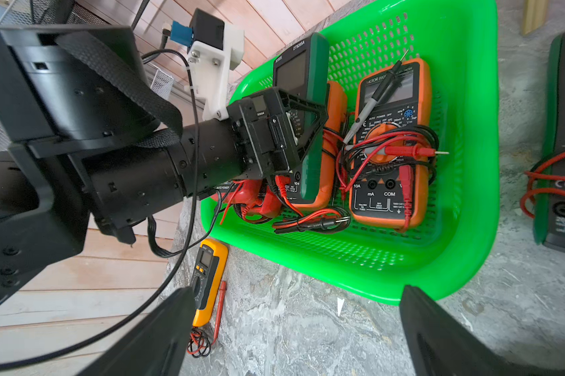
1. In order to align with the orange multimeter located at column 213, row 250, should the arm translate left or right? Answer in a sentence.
Horizontally, the orange multimeter located at column 213, row 250 is offset from the gripper to the left.
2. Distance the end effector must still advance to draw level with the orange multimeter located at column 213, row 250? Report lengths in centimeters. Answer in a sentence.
Along the gripper's pointing direction, the orange multimeter located at column 213, row 250 lies ahead of the fingertips by 26.6 centimeters.
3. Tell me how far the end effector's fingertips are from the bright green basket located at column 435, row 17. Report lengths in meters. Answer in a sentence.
Distance from the claw tips to the bright green basket located at column 435, row 17 is estimated at 0.262 meters.
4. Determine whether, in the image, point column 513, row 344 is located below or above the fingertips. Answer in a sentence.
Point column 513, row 344 appears below the fingertips in the image.
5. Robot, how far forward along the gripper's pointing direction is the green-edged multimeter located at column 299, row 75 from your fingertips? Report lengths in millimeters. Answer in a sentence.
The forward distance from the fingertips along the gripper's axis to the green-edged multimeter located at column 299, row 75 is 221 millimeters.
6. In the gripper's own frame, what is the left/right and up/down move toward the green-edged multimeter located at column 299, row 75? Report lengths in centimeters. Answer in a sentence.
The sideways and vertical offset from the gripper's axis to the green-edged multimeter located at column 299, row 75 is 0.2 centimeters to the left and 6.7 centimeters up.
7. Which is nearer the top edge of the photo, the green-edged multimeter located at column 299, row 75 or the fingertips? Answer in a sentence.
The green-edged multimeter located at column 299, row 75 is nearer the top of the photo than the fingertips.
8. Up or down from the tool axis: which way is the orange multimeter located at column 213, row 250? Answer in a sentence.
In the gripper's frame, pointing straight at the orange multimeter located at column 213, row 250 requires the gripper to move down.
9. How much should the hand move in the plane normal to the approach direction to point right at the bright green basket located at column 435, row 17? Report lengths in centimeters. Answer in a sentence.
The alignment correction needed for the bright green basket located at column 435, row 17 in the tool frame is 13.0 centimeters to the right and 11.8 centimeters up.
